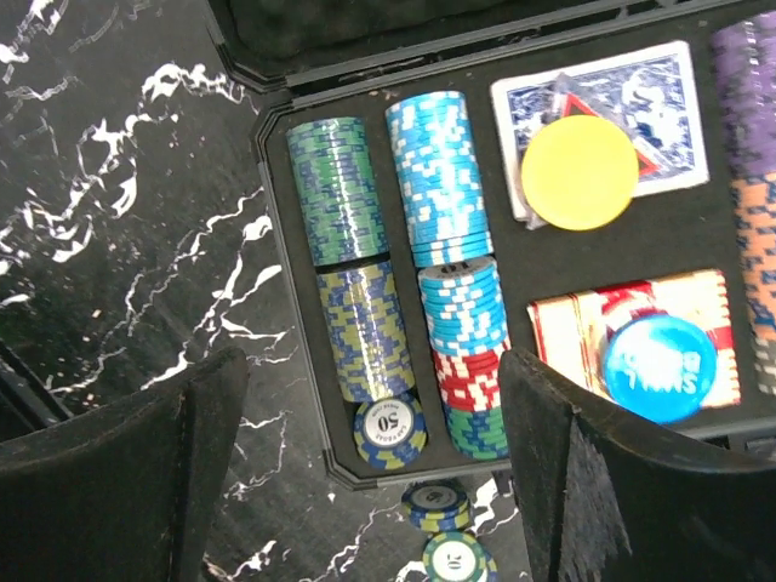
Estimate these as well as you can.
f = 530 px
Query: For my lab report, what is the width of the yellow disc @ (580,164)?
Result: 5.0 centimetres or so.
Query: How much is the distance from the case @ (451,51) to the yellow disc @ (580,164)?
Result: About 8.3 centimetres.
